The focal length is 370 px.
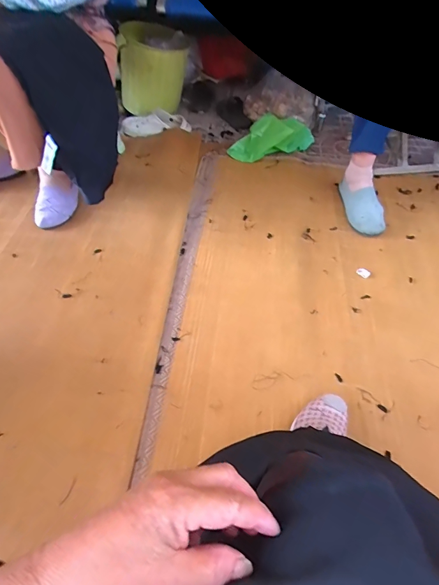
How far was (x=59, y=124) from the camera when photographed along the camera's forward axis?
78.2cm

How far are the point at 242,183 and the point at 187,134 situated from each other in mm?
330

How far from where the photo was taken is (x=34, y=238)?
1004 mm

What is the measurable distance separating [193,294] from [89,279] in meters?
0.26

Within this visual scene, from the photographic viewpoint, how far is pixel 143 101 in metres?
1.37

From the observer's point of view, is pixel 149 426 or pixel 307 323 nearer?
pixel 149 426

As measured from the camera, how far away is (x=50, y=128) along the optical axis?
0.77 metres

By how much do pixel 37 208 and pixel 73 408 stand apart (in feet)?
1.93

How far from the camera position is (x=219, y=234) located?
1.03 meters

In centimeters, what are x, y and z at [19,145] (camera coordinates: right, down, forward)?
(-43.9, -32.3, 80.9)

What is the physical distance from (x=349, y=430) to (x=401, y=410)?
0.11m

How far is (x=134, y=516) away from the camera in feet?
0.67

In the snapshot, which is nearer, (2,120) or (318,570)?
(318,570)

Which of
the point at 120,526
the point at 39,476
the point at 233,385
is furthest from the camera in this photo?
the point at 233,385

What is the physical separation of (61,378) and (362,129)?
3.069 feet

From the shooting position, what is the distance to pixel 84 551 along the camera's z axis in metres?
0.19

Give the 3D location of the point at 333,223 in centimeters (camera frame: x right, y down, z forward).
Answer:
(33.0, -20.0, 106.8)

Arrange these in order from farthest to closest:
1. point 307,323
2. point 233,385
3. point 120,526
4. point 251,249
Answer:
point 251,249 → point 307,323 → point 233,385 → point 120,526

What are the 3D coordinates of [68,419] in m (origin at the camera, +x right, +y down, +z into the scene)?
(-0.283, 0.239, 0.692)

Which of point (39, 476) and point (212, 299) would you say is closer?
point (39, 476)

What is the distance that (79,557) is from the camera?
19.1cm

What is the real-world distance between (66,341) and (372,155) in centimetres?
91.9

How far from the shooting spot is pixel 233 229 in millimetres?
1041
